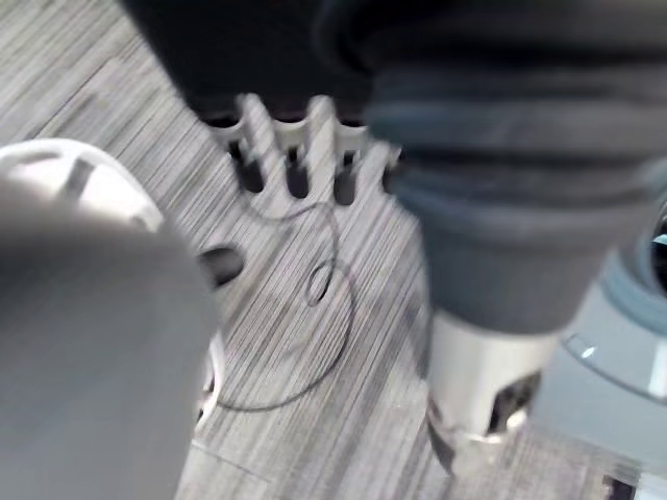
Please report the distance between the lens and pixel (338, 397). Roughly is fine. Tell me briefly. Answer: It's about 0.57 m away.
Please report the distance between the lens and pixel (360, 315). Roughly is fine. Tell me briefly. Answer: It's about 0.59 m away.
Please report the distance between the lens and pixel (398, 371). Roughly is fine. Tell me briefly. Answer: It's about 0.59 m away.
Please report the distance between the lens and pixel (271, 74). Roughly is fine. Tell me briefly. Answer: It's about 0.06 m away.
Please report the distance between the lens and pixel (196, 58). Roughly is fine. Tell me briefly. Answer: It's about 0.07 m away.
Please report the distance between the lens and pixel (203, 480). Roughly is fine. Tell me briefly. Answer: It's about 0.50 m away.
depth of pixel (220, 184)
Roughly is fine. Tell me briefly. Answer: That's 0.57 m.
